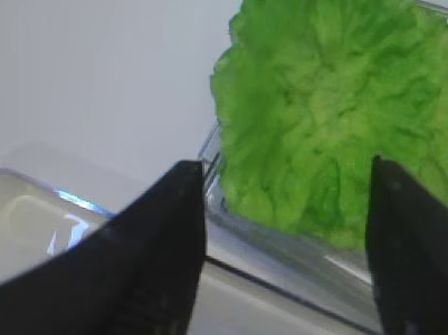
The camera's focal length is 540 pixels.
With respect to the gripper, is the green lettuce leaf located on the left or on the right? right
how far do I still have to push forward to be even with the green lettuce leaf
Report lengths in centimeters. 13.3
